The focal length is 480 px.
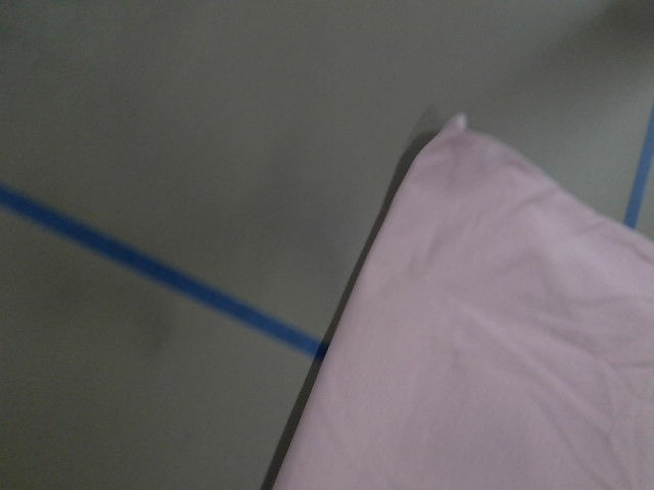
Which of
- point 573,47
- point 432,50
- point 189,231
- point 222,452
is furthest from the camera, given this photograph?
point 573,47

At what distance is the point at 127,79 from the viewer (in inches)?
10.14

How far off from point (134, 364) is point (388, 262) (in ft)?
0.468

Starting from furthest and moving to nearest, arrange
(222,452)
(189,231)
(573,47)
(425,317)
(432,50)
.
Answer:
(573,47) → (432,50) → (425,317) → (189,231) → (222,452)

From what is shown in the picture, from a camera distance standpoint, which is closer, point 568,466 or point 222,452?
point 222,452

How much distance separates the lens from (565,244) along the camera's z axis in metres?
0.310

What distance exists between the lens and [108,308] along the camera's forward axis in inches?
8.92

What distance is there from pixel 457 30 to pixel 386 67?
6.7 cm

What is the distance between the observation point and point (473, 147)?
1.013 feet

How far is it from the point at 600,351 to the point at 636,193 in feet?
0.400

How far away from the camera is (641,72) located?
370mm

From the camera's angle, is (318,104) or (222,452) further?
(318,104)

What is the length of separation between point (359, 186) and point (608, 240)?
0.179 m

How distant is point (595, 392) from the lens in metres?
0.288

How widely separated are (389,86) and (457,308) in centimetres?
14.6

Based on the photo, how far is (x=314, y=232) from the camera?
26.5 cm

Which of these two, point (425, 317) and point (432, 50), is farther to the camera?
point (432, 50)

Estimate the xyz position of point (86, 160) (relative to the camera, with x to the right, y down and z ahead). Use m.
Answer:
(-0.122, -0.044, 0.241)

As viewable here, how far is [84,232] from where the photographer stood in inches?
9.13

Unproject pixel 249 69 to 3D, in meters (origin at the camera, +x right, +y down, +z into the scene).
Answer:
(-0.046, -0.105, 0.279)

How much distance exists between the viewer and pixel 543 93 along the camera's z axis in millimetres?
337

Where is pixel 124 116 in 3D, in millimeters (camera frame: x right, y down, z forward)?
(-108, -70, 252)

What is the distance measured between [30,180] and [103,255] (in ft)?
0.170
